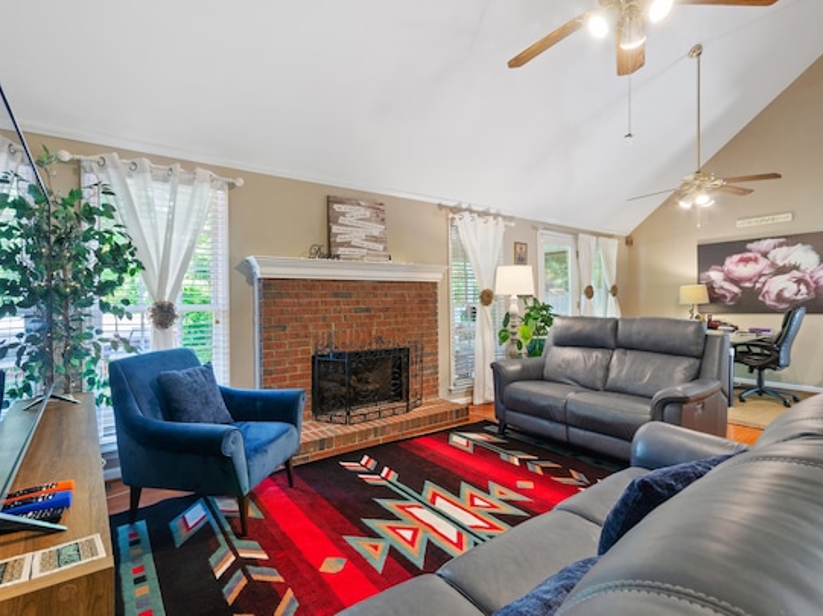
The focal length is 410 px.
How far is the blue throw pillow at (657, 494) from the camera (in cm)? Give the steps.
Edges: (601, 555), (743, 450)
Real size ≈ 33.2 cm
Apparent size = √((743 − 601)² + (555 − 450)²) = 177 px
Depth = focal length × real size / apparent size = 410 × 33.2 / 177 = 76.9 cm
